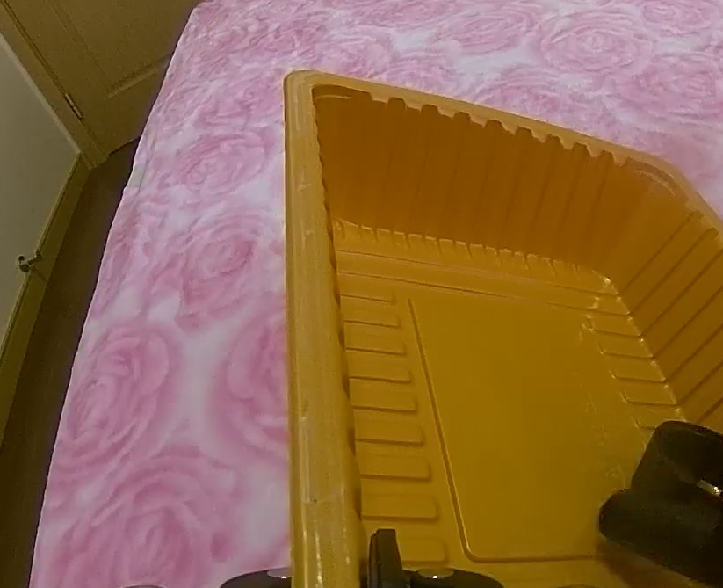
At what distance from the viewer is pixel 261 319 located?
1.271 feet

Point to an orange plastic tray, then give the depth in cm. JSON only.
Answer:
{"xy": [312, 353], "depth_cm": 15.1}

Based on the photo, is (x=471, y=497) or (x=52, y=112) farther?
(x=52, y=112)

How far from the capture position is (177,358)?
0.386 metres

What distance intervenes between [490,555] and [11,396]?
157.3 cm

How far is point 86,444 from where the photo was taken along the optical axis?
0.357 metres

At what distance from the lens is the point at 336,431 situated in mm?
136

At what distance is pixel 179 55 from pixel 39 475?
0.925m

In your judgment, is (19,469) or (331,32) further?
(19,469)

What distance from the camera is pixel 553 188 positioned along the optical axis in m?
0.307

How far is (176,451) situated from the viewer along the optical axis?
32.9 cm

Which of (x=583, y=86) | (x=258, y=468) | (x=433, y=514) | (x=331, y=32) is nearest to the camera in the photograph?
(x=433, y=514)

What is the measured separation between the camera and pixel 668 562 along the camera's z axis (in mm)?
175

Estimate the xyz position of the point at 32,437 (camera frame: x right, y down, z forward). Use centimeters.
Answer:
(-76.1, 31.0, 135.6)

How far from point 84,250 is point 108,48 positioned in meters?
0.732

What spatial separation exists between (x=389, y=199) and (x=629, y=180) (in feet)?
0.406

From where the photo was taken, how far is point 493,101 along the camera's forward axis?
0.519 m

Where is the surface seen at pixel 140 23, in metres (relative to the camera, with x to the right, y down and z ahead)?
(-0.732, -0.928, 1.993)
